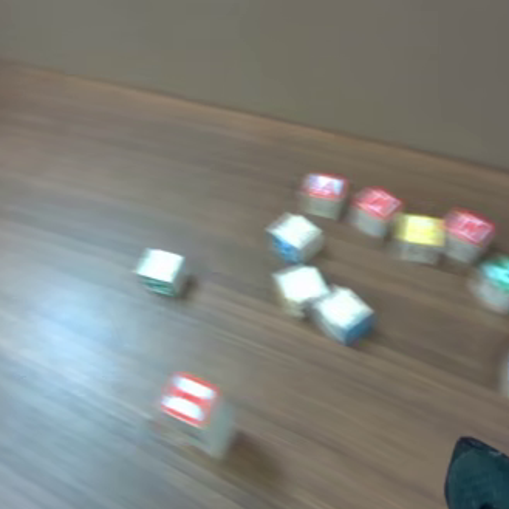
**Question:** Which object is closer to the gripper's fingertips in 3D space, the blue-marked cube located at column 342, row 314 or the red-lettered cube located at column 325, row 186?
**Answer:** The blue-marked cube.

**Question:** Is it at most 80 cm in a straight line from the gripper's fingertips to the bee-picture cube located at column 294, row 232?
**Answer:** Yep.

